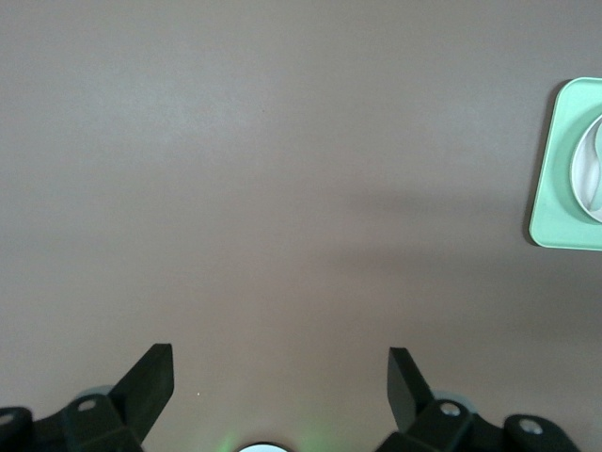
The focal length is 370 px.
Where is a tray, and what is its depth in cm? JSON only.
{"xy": [561, 225], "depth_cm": 59.7}
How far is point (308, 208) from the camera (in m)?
0.594
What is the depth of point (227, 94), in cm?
55.6
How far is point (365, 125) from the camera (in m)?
0.568
